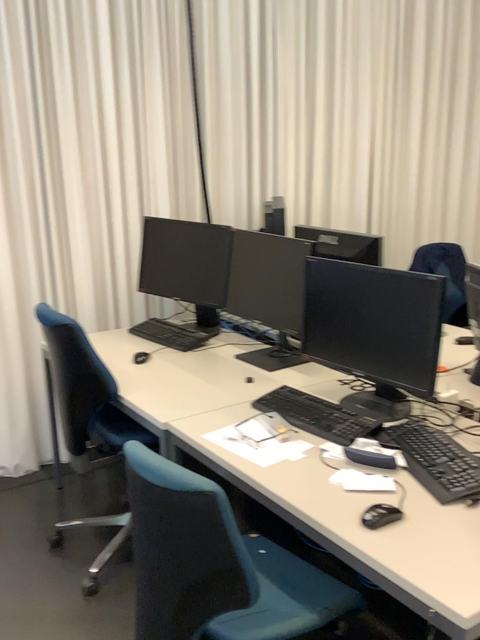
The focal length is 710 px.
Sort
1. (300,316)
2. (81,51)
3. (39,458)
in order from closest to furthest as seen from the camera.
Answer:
1. (300,316)
2. (81,51)
3. (39,458)

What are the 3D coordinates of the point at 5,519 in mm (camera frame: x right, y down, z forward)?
(-1029, 873, 3095)

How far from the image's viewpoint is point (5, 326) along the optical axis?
11.0 ft

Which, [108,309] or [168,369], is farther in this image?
[108,309]

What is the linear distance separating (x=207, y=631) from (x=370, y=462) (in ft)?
2.01

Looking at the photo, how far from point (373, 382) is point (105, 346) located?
4.09 feet

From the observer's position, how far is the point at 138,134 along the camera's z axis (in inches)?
139

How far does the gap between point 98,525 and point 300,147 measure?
7.70 ft

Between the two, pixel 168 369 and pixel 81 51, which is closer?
pixel 168 369

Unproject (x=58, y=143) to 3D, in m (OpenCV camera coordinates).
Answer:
(-0.84, -0.82, 3.34)

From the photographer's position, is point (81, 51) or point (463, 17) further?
point (463, 17)

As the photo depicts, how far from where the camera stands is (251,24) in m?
3.75

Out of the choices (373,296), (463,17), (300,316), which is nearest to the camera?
(373,296)

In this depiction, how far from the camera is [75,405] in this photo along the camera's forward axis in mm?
2525

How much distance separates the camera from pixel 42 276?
3.44m

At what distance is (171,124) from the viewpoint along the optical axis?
3.60 m

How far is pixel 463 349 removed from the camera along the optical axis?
279 cm

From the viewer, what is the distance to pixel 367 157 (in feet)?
14.3

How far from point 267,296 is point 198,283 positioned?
1.57ft

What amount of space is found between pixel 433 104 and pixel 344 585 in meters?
3.49

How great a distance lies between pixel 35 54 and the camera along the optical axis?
3209 millimetres

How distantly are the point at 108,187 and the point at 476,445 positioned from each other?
225 centimetres

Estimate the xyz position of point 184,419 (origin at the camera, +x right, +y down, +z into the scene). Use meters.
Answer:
(-0.18, 0.32, 2.29)
